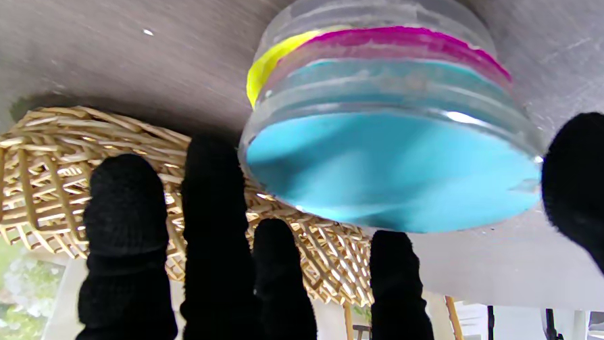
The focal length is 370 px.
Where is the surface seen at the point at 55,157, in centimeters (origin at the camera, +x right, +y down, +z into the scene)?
(-11.9, -0.6, 17.2)

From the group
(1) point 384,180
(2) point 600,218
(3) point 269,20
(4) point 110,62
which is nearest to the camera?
(2) point 600,218

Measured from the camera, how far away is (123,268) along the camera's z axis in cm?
8.6

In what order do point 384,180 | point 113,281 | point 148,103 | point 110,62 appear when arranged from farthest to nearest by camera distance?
point 148,103, point 110,62, point 384,180, point 113,281

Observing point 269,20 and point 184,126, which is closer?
point 269,20

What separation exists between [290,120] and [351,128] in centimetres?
1.5

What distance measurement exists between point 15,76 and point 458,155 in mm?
212

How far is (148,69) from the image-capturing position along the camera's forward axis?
0.16 meters

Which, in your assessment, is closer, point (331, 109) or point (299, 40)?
point (331, 109)

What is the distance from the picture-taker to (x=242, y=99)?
175 millimetres

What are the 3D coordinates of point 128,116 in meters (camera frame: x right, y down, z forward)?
(-0.099, -0.030, 0.205)

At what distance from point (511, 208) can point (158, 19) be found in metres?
0.13

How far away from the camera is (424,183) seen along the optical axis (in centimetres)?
10.5

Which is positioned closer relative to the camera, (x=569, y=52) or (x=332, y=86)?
(x=332, y=86)

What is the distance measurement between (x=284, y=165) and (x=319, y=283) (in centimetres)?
13.4

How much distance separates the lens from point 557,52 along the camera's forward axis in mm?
126

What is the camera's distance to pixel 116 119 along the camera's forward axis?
20.2 cm

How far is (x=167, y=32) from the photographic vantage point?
13.8 cm

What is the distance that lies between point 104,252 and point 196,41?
0.09 meters

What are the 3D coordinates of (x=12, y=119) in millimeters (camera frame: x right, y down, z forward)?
(-194, -34, 236)

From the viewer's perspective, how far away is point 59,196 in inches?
6.44

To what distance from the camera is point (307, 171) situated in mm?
110

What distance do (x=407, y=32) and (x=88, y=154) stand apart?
0.15m
